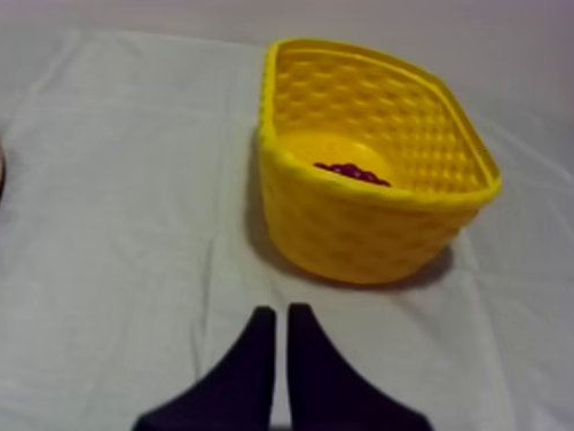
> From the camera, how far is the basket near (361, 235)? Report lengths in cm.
~29.6 centimetres
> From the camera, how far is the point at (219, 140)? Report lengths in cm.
~44.9 centimetres
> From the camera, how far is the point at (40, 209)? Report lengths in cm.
~34.1 centimetres
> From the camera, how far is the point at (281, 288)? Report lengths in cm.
~33.6 centimetres
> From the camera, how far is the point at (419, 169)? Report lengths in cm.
~43.5 centimetres
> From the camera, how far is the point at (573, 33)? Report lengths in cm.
~60.6 centimetres
